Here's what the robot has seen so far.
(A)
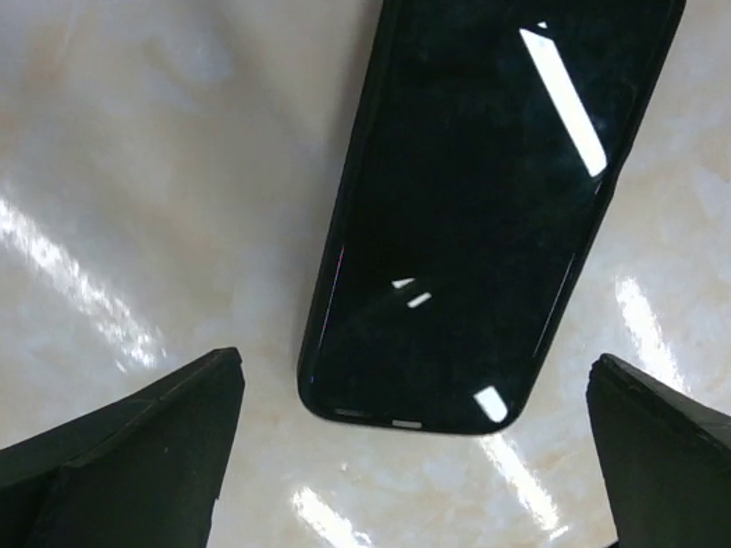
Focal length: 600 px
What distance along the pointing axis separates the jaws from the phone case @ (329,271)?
1.2 inches
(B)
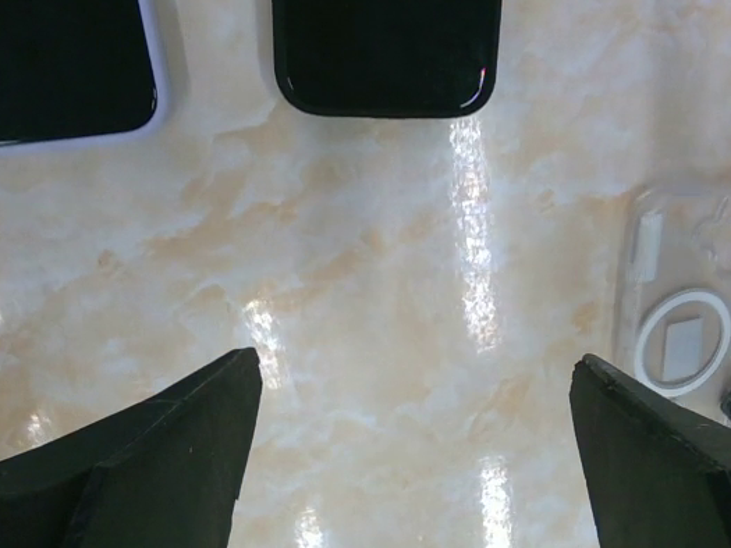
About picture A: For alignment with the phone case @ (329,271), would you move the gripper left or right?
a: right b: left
b
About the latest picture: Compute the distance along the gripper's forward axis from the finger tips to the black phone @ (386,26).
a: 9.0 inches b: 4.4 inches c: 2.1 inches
b
